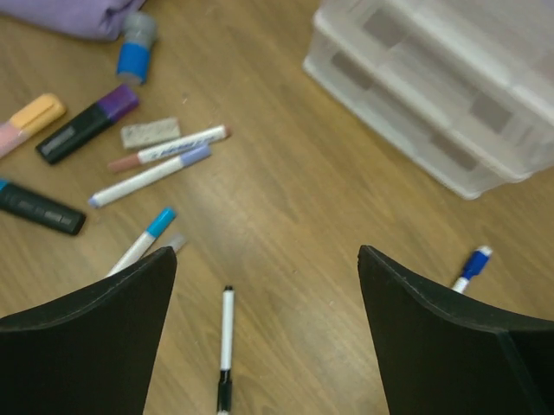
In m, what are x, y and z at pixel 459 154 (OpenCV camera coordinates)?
(0.166, -0.051, 0.312)

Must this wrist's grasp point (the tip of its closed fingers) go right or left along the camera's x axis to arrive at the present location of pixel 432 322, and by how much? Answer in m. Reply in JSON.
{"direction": "right", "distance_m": 0.042}

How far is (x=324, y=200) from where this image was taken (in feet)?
1.125

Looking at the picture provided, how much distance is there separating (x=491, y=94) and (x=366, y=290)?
0.624 ft

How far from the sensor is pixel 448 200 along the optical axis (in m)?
0.355

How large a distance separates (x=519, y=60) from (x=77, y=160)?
1.217ft

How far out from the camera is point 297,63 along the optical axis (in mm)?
375

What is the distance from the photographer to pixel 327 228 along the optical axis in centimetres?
33.7

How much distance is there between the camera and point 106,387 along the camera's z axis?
0.298 feet

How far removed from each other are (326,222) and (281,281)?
0.239ft

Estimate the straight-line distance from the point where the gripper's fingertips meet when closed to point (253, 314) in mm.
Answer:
182

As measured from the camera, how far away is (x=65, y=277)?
306mm

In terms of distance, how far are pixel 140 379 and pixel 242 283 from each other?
0.678 ft

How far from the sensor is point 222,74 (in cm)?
36.4

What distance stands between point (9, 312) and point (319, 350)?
10.91 inches

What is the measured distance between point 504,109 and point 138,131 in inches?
12.27

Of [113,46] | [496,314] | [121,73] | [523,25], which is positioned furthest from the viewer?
[113,46]

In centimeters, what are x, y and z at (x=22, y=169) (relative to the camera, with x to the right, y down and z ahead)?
(-24.7, -3.8, 32.3)

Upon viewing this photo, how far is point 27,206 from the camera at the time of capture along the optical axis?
30.2 centimetres

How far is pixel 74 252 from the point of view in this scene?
0.311m

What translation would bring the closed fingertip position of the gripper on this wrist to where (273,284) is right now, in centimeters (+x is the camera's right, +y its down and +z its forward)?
(0.0, 5.1, 17.1)

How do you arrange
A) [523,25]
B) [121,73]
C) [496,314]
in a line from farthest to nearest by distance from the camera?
[121,73], [523,25], [496,314]

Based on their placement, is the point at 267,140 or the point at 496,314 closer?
the point at 496,314

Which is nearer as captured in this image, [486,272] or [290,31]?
[486,272]

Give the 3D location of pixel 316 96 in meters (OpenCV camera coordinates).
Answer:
(0.040, -0.123, 0.368)

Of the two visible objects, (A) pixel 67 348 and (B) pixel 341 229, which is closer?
(A) pixel 67 348

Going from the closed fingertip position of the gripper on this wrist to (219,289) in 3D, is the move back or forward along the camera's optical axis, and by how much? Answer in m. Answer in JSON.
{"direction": "forward", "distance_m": 0.166}
